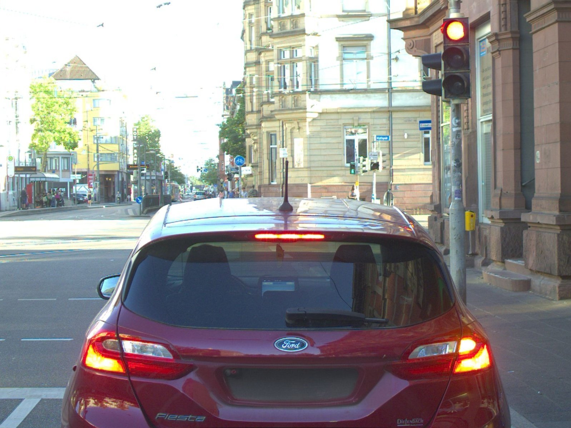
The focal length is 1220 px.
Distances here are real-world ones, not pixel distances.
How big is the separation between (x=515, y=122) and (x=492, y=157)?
2.47m

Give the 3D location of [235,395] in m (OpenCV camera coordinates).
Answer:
(-0.17, 0.62, 4.17)

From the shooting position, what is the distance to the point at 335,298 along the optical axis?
421 centimetres

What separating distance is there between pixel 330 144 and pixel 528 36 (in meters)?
45.6

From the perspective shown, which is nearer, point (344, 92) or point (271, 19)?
point (344, 92)

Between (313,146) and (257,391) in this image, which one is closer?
(257,391)

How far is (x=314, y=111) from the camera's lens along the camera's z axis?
6213 cm

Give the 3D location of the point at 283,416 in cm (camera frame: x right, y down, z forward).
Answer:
(-1, 68, 414)

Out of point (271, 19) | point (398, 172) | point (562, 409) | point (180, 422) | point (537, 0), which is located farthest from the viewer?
point (271, 19)

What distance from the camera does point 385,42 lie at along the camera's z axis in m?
62.5

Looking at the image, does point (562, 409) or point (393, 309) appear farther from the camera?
point (562, 409)

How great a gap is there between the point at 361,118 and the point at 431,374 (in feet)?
193

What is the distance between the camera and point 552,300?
1474cm

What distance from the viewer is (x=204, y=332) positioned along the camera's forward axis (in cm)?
430

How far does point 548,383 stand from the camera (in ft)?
29.4

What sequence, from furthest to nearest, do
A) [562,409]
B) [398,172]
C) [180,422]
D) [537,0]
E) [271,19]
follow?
1. [271,19]
2. [398,172]
3. [537,0]
4. [562,409]
5. [180,422]

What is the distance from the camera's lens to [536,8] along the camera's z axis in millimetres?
17270

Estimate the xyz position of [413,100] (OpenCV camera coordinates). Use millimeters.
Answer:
(6507, -5775, 62296)

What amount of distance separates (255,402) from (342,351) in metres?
0.34

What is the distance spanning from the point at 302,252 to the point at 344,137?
5855 cm

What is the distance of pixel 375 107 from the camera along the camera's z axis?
62.5m

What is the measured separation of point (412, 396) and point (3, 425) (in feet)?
14.3

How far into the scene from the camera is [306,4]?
6288 centimetres
